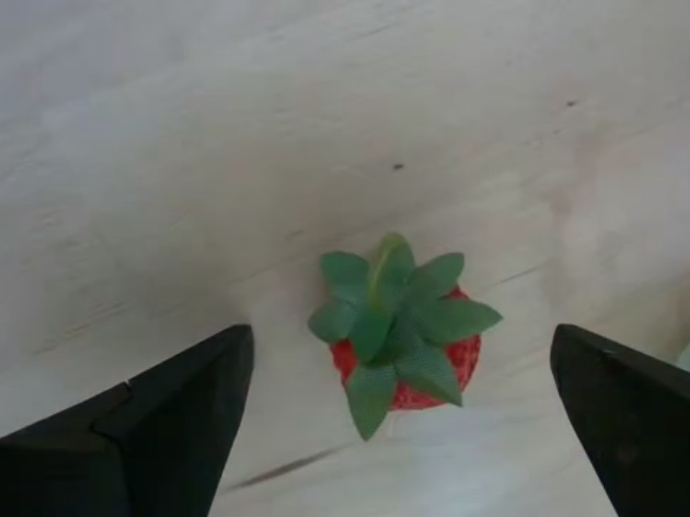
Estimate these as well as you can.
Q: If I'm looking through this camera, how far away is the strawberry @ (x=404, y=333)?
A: It's roughly 9.4 cm from the lens.
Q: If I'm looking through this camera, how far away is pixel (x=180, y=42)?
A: It's roughly 9.0 cm from the lens.
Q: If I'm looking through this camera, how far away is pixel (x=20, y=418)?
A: It's roughly 9.9 cm from the lens.
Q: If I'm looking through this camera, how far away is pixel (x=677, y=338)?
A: It's roughly 14.0 cm from the lens.
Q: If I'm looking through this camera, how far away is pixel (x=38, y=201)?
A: It's roughly 9.0 cm from the lens.
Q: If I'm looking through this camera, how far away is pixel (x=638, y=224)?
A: It's roughly 12.7 cm from the lens.
